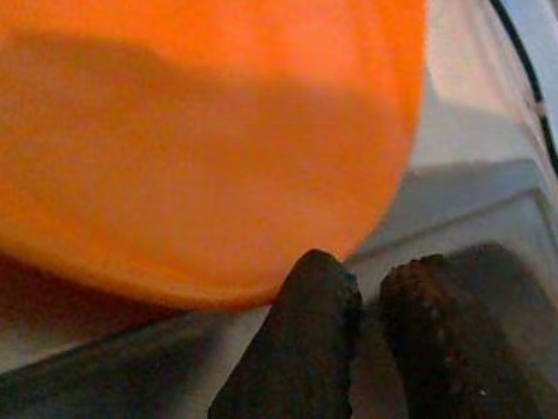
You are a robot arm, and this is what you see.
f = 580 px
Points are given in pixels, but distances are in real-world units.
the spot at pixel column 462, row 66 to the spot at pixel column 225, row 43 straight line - 188 mm.
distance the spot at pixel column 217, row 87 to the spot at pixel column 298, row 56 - 33 mm.
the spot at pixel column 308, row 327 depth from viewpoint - 76 mm.
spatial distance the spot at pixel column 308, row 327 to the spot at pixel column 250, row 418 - 16 mm.
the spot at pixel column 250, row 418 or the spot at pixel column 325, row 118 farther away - The spot at pixel column 325, row 118.
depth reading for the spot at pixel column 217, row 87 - 149 mm.
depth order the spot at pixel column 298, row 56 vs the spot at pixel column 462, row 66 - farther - The spot at pixel column 462, row 66.
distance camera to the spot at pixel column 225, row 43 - 157 mm.
